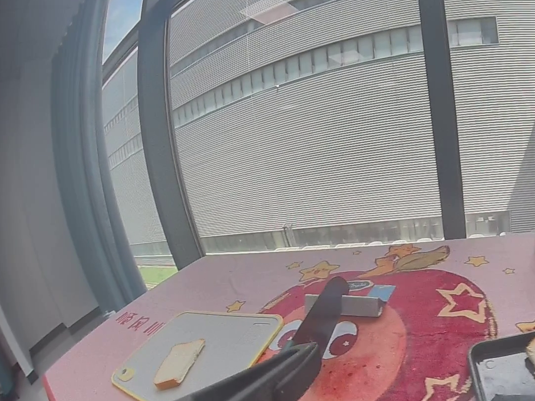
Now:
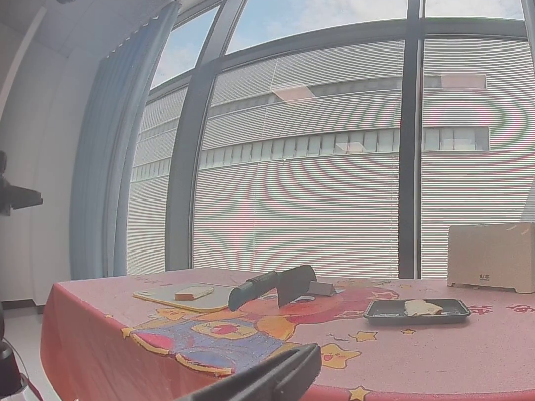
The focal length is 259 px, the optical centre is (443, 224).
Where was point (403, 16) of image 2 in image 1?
out of view
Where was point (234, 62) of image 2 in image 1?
out of view
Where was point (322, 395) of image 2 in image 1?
out of view
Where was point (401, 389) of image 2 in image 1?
out of view
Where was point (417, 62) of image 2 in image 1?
out of view
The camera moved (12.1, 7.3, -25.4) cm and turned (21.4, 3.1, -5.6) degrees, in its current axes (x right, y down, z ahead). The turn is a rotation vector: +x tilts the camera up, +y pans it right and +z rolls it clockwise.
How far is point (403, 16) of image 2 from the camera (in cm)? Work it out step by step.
Same point in image 1: out of view, so can't triangulate
Depth by eye: about 116.4 cm
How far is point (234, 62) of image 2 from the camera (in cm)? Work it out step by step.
Same point in image 1: out of view, so can't triangulate
Depth by eye: about 119.4 cm
